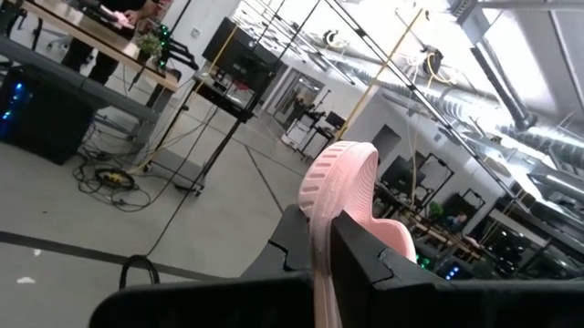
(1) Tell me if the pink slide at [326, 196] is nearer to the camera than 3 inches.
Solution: No.
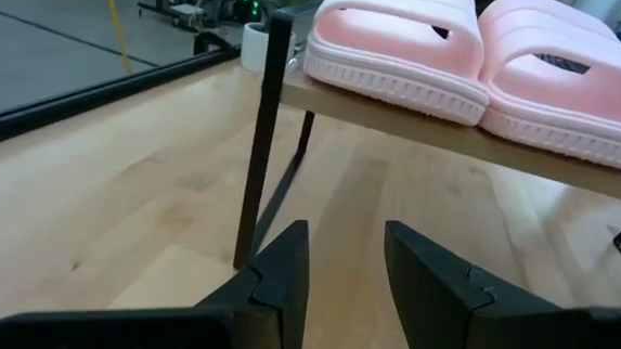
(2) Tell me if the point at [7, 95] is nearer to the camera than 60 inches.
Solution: No.
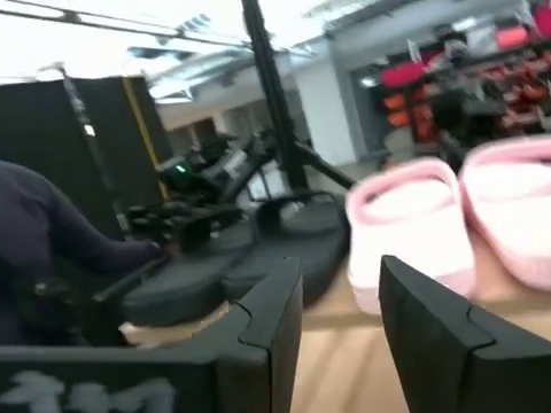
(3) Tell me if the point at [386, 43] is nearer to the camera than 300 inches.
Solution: Yes.
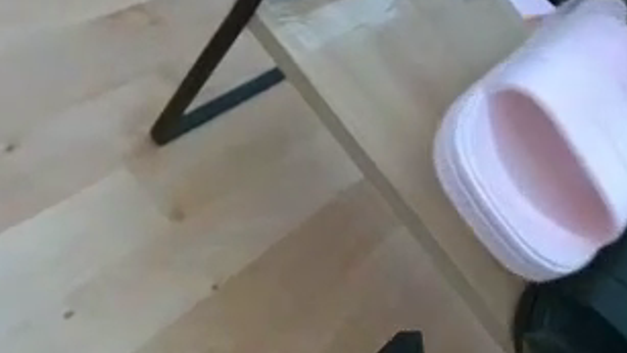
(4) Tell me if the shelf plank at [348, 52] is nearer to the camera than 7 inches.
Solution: No.
